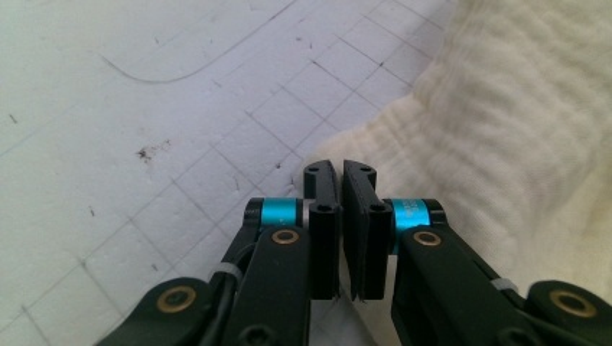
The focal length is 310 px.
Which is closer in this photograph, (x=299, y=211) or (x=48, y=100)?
(x=299, y=211)

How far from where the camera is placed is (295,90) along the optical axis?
137 millimetres

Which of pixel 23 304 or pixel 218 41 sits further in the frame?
pixel 218 41

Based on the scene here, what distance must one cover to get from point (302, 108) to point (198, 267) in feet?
0.243

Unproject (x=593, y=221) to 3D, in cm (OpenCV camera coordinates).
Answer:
(8.9, 1.5, 9.6)

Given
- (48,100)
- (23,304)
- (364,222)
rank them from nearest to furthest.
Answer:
(364,222)
(23,304)
(48,100)

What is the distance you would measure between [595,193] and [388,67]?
3.51 inches

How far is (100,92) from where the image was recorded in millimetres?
133

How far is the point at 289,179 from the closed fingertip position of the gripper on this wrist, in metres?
0.018

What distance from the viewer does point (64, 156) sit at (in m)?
0.121

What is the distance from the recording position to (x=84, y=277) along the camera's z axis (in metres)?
0.104

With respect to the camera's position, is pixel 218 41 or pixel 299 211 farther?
pixel 218 41

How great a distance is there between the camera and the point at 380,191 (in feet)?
0.333

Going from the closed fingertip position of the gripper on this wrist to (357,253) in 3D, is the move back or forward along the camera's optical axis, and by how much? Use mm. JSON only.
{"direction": "back", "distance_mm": 35}

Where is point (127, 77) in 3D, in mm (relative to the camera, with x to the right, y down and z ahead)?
(-79, -42, 137)

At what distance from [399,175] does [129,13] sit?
0.490 ft

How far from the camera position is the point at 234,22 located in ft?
0.498

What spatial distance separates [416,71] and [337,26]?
4.4 centimetres

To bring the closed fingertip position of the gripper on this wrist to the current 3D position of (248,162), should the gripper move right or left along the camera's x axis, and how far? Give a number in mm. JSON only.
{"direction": "left", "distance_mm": 32}

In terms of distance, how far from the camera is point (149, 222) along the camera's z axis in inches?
4.42

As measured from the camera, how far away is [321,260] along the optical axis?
7.8cm

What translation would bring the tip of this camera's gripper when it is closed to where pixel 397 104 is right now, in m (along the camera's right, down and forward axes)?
(0.027, -0.035, 0.011)

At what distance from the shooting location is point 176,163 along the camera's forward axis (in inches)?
4.78

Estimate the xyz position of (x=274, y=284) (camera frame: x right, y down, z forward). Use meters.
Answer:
(-0.006, 0.020, 0.056)

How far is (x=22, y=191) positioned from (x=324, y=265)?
0.384 ft

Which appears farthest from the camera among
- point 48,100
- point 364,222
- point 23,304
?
point 48,100

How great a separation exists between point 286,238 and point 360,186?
0.026 metres
